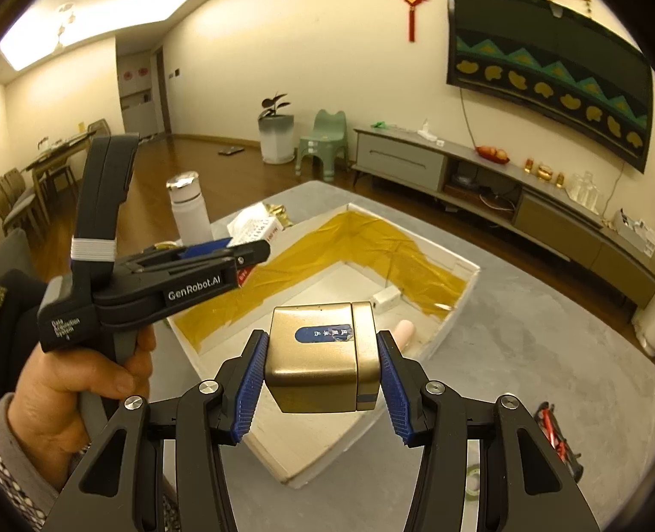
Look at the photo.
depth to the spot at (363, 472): 21.3 centimetres
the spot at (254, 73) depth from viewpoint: 218.7 centimetres
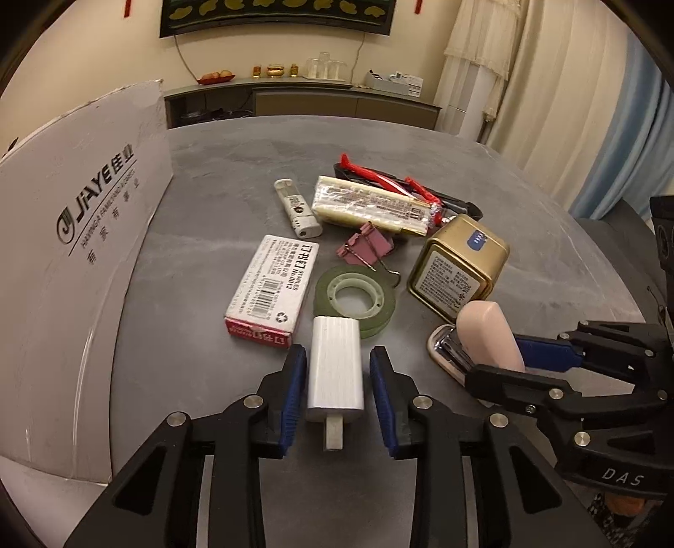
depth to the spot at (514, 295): 18.6 centimetres
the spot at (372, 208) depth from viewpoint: 15.7 centimetres
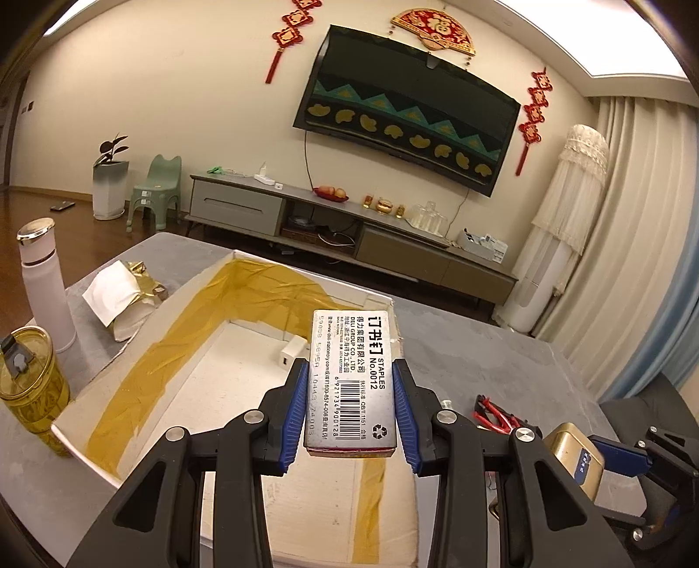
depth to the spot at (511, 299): 175.2 centimetres
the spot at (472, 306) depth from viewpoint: 193.2 centimetres
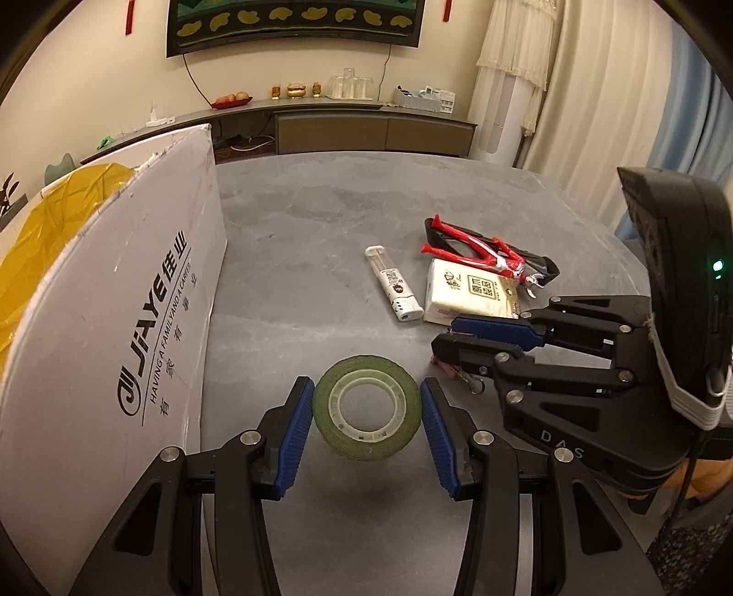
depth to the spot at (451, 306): 18.8 centimetres
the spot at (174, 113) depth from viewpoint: 102.9 centimetres
